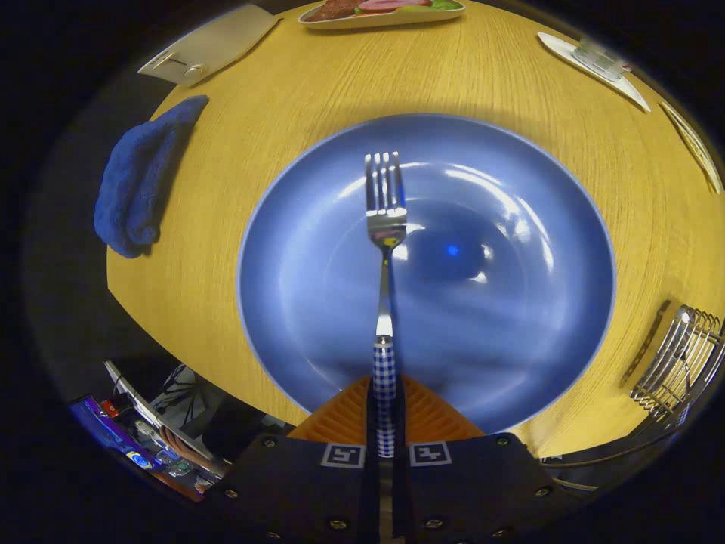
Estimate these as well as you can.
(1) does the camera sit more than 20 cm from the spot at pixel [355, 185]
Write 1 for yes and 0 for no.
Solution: 0
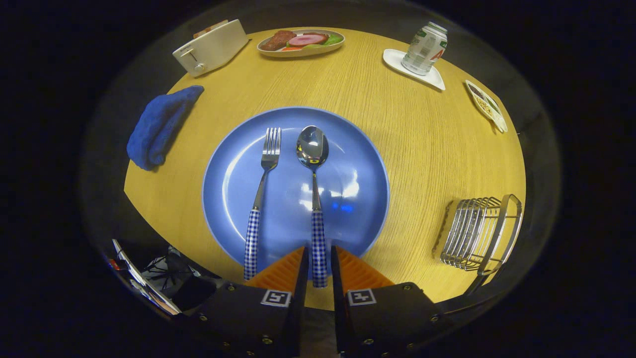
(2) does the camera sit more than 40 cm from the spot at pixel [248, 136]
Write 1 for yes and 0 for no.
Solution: 0
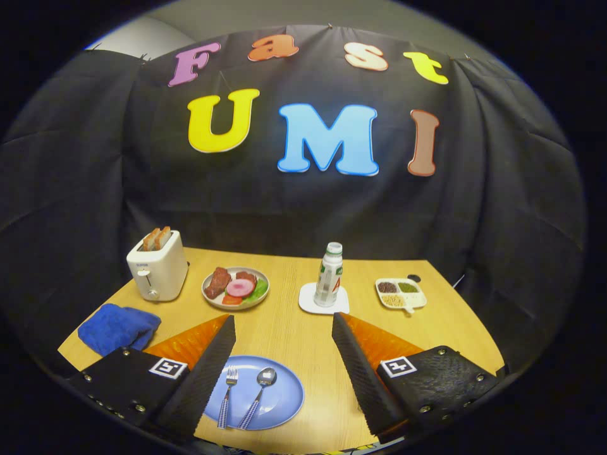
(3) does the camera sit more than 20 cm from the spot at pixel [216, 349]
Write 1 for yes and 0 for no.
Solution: 0
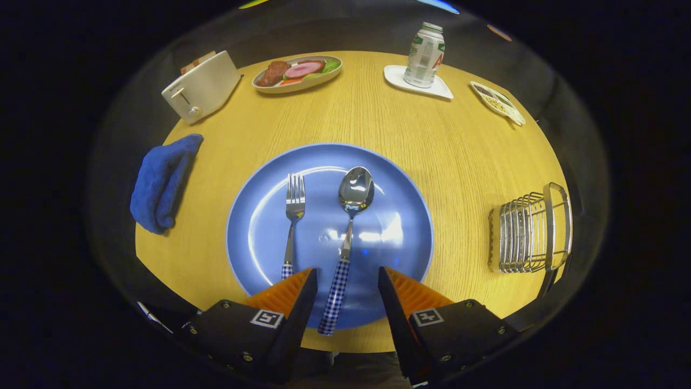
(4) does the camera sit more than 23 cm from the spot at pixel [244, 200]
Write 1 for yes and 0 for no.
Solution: 0
